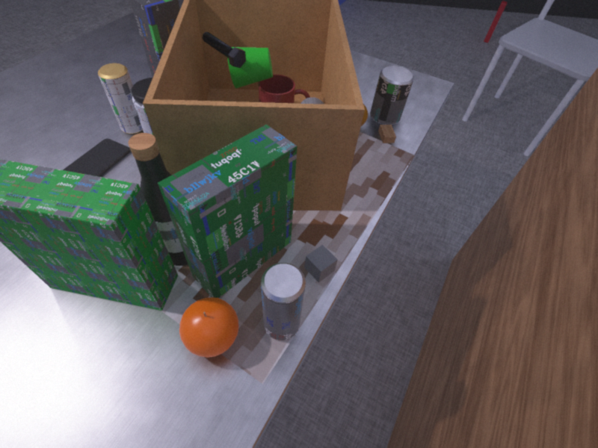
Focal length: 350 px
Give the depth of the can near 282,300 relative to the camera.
0.405 m.
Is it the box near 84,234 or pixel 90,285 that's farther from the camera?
Pixel 90,285.
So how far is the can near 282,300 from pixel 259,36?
0.635 m.
